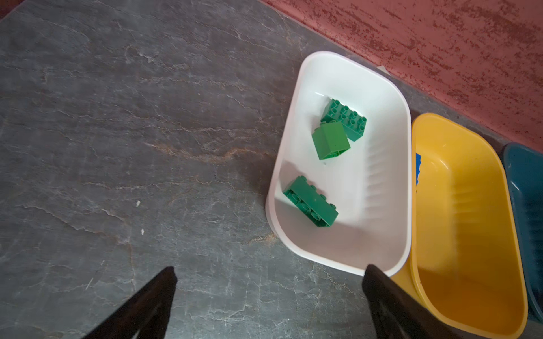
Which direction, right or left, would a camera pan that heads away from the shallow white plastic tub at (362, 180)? left
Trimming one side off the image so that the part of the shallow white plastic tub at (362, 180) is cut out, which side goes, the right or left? right
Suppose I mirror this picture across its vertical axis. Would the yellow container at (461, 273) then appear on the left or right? left
